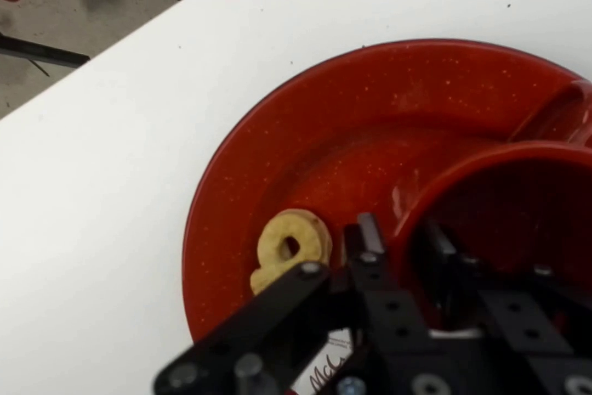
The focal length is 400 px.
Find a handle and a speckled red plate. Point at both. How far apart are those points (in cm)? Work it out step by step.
Handle: pixel (575, 118), depth ≈ 16.5 cm
Speckled red plate: pixel (312, 152), depth ≈ 22.6 cm
Offset across the image ≈ 10.9 cm
Depth offset = 22.6 − 16.5 = 6.1 cm
Distance = √(offset across the image² + depth offset²) = √(10.9² + 6.1²) = 12.5 cm
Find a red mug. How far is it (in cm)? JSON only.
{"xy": [541, 202], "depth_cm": 20.1}
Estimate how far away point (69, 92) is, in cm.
25.5
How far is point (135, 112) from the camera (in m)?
0.249
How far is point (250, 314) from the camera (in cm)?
10.0
